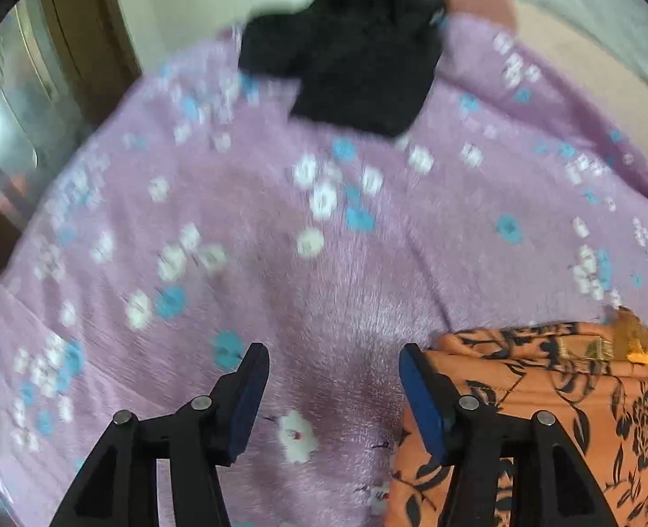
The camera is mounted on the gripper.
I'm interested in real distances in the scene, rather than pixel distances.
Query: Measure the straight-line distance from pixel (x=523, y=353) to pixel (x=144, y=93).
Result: Approx. 0.505 meters.
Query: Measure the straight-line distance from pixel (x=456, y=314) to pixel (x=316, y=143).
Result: Approx. 0.156 meters.
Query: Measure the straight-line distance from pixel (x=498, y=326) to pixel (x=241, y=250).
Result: Approx. 0.152 meters.
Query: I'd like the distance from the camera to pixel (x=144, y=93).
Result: Approx. 0.293 meters.
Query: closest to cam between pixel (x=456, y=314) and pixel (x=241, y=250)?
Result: Pixel (x=456, y=314).
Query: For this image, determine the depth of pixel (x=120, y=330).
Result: Approx. 0.132 meters.
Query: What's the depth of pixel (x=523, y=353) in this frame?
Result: Approx. 0.101 meters.
